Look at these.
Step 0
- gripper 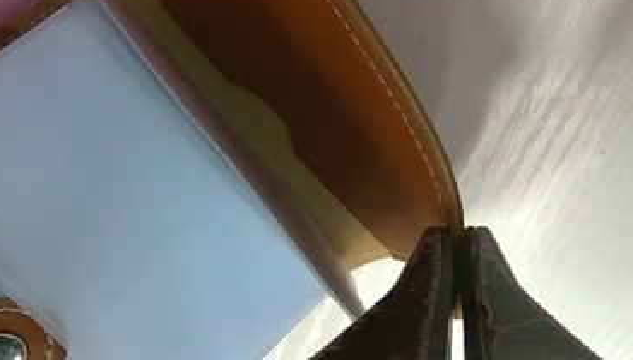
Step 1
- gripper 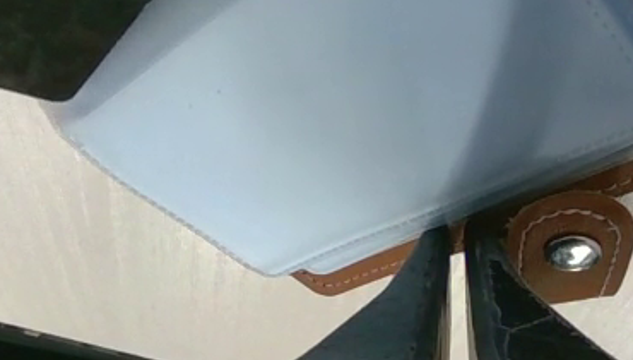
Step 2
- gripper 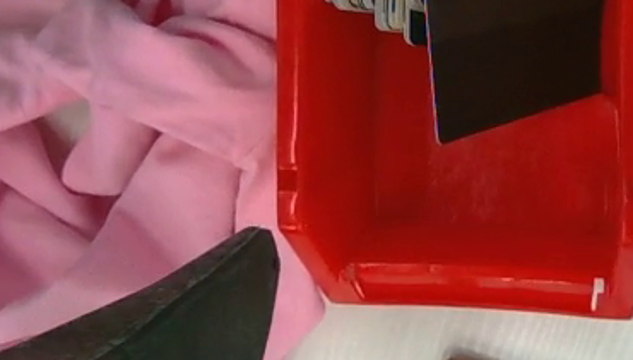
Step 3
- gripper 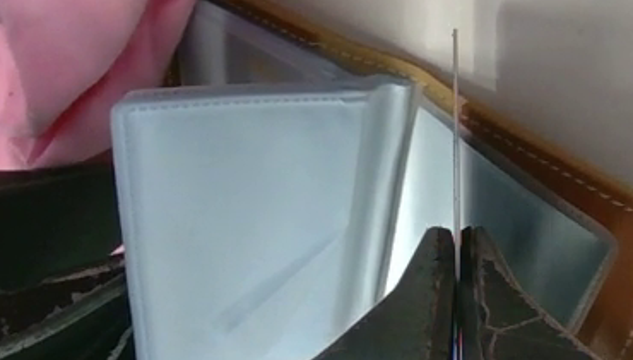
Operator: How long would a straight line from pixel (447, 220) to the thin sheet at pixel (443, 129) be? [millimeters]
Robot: 22
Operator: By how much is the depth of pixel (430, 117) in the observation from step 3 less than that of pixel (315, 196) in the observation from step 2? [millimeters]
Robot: 87
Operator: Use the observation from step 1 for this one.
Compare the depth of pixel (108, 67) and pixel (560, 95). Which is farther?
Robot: pixel (108, 67)
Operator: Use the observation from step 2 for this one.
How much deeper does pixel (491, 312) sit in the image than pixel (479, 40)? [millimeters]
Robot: 69
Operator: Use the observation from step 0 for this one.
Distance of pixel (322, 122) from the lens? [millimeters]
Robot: 169
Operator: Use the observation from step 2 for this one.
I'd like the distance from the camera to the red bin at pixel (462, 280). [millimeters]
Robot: 271
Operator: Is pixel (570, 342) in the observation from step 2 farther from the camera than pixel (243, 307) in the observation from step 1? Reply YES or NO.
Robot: YES
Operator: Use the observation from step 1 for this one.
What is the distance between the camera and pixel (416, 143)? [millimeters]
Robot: 117
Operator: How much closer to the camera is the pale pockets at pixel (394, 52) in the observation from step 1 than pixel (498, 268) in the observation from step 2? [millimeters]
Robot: 161
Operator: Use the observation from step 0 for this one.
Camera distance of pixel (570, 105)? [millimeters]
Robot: 170
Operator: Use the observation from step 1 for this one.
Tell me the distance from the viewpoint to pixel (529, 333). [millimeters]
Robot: 87
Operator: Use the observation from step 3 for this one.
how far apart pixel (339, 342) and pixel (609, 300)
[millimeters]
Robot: 96
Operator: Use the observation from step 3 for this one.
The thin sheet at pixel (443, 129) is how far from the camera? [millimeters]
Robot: 171
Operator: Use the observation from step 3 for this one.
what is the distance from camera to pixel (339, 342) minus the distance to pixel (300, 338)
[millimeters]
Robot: -89
